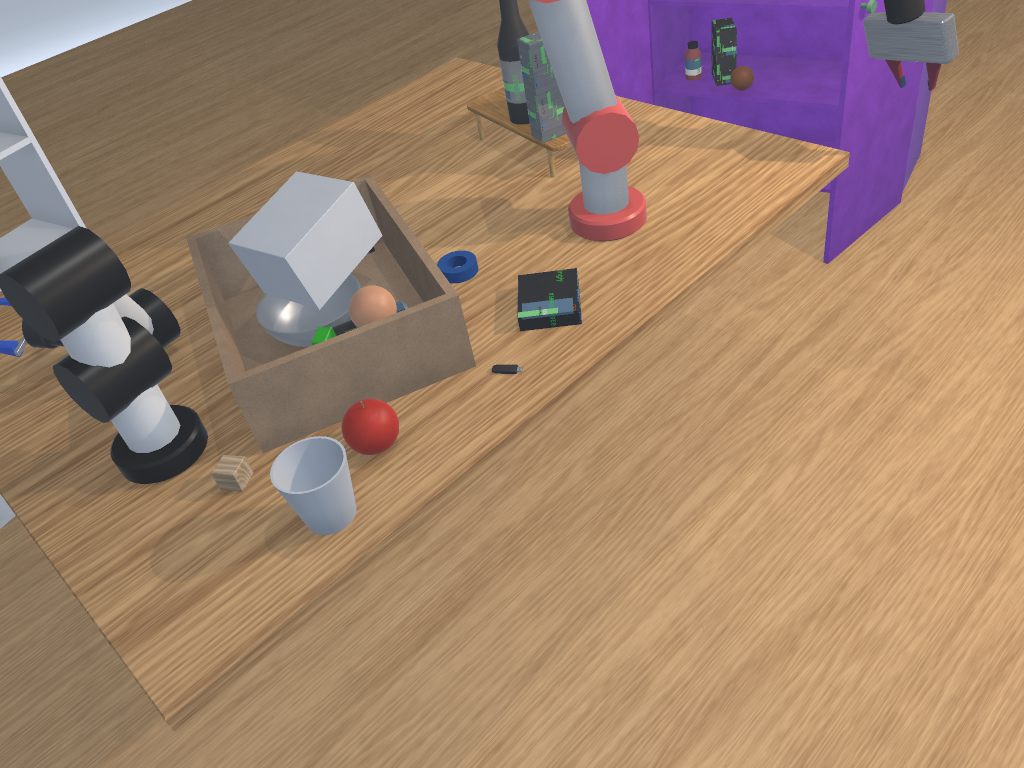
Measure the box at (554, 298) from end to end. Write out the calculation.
True size ≈ 8.7 cm
Edge pixels: (518, 303), (579, 296)
Size in the image = sqrt((579 - 518)^2 + (303 - 296)^2) = 61 px
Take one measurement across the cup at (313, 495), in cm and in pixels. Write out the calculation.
True size ≈ 10.9 cm
Edge pixels: (303, 439), (321, 534)
Size in the image = sqrt((321 - 303)^2 + (534 - 439)^2) = 97 px
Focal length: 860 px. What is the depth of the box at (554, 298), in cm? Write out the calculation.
Distance from the camera = focal length * true size / size in the image = 860 * 8.7 / 61 = 122.7 cm
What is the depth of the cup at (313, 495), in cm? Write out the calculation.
Distance from the camera = focal length * true size / size in the image = 860 * 10.9 / 97 = 96.6 cm
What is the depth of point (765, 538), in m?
1.653
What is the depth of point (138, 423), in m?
1.050
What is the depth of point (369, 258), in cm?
140.3
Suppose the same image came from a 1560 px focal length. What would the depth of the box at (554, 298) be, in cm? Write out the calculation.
Distance from the camera = focal length * true size / size in the image = 1560 * 8.7 / 61 = 222.5 cm
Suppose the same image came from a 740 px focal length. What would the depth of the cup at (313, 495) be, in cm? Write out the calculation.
Distance from the camera = focal length * true size / size in the image = 740 * 10.9 / 97 = 83.2 cm
